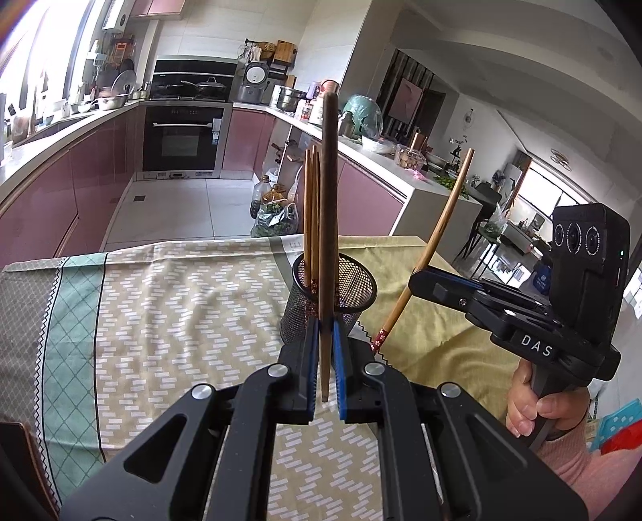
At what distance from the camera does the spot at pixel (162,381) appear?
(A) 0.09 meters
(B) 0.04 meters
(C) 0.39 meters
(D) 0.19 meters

(D)

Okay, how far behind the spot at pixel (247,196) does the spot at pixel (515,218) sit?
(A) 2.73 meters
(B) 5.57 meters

(A)

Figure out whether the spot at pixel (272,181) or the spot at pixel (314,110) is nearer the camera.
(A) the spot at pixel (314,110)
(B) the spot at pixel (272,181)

(A)

